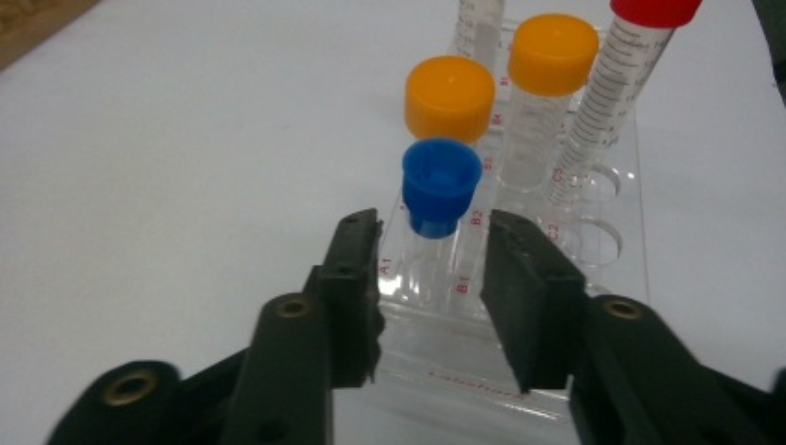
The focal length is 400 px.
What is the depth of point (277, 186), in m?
0.235
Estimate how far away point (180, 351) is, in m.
0.183
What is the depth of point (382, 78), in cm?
28.5
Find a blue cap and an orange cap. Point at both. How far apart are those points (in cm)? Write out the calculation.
Blue cap: at (443, 169), depth: about 8.0 cm
Orange cap: at (449, 102), depth: about 8.9 cm
Offset in the image plane: about 1.6 cm
Depth offset = 8.9 - 8.0 = 0.9 cm
Distance = sqrt(offset in the image plane^2 + depth offset^2) = sqrt(1.6^2 + 0.9^2) = 1.8 cm
